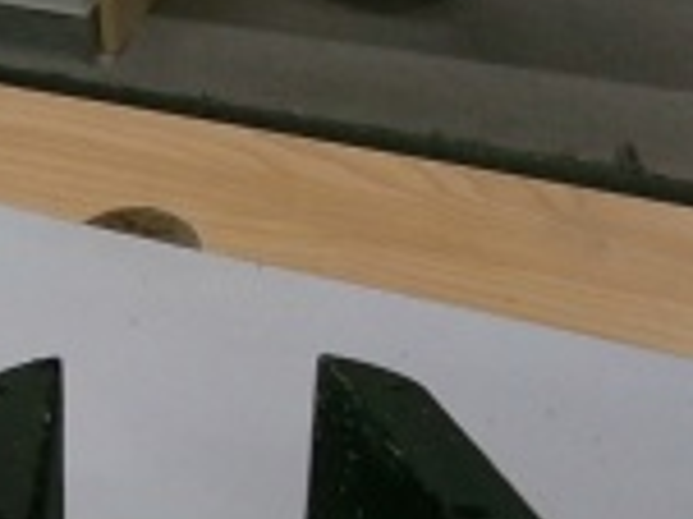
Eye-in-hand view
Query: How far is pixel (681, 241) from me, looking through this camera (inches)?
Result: 15.5 in
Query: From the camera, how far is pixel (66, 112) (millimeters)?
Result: 426 mm
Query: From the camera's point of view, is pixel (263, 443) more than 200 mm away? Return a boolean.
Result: True
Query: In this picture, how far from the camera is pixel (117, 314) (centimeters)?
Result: 30.9 cm
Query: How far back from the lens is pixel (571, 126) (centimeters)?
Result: 154.1 cm
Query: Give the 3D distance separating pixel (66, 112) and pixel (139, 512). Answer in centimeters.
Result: 22.5 cm
